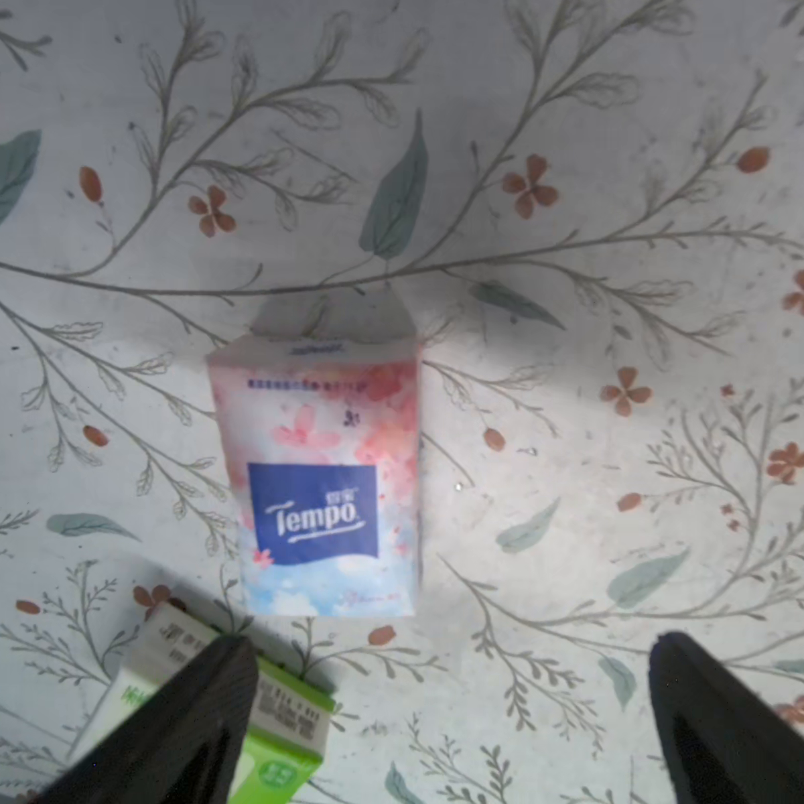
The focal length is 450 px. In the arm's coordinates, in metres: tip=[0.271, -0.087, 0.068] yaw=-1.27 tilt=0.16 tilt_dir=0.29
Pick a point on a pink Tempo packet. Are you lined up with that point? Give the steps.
Pink Tempo packet: pixel (313, 403)
Spot straight below the gripper: (444, 506)
Offset right in the picture ~ -0.032 m
Offset up in the picture ~ 0.043 m
Picture right, in the arm's axes = (cos(yaw), sin(yaw)) = (cos(-1.27), sin(-1.27)) = (0.296, -0.955)
Picture up, in the arm's axes = (-sin(yaw), cos(yaw)) = (0.955, 0.296)
Move = offset right * picture right + offset up * picture up = -0.032 * (0.296, -0.955) + 0.043 * (0.955, 0.296) = (0.032, 0.043) m
Goal = tip + move = (0.271, -0.087) + (0.032, 0.043) = (0.303, -0.044) m
Distance to move = sqrt(0.032**2 + 0.043**2) = 0.054 m
Lined up (within 0.02 m)? 0.054 >= 0.02, so no
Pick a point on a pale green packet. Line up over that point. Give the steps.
Pale green packet: pixel (282, 752)
Spot straight below the gripper: (444, 506)
Offset right in the picture ~ -0.055 m
Offset up in the picture ~ -0.074 m
Picture right, in the arm's axes = (cos(yaw), sin(yaw)) = (cos(-1.27), sin(-1.27)) = (0.296, -0.955)
Picture up, in the arm's axes = (-sin(yaw), cos(yaw)) = (0.955, 0.296)
Move = offset right * picture right + offset up * picture up = -0.055 * (0.296, -0.955) + (-0.074) * (0.955, 0.296) = (-0.087, 0.031) m
Goal = tip + move = (0.271, -0.087) + (-0.087, 0.031) = (0.184, -0.056) m
Distance to move = sqrt((-0.087)**2 + 0.031**2) = 0.092 m
Lined up already (within 0.02 m)? 0.092 >= 0.02, so no
